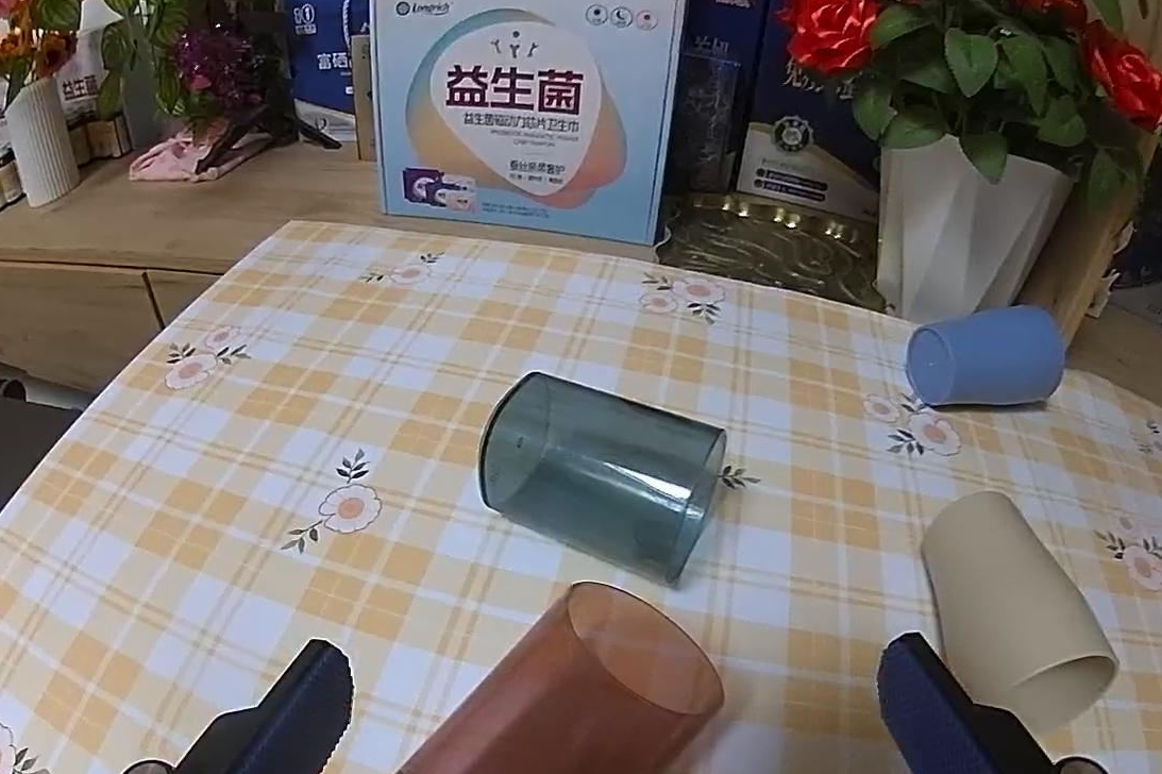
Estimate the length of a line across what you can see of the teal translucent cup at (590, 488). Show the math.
True span ≈ 6.6 cm
Edges: (569, 545), (624, 399)
Span in the image = sqrt((624 - 569)^2 + (545 - 399)^2) = 156 px
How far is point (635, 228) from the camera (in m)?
0.570
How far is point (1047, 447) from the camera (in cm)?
39.1
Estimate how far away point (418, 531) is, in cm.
29.7
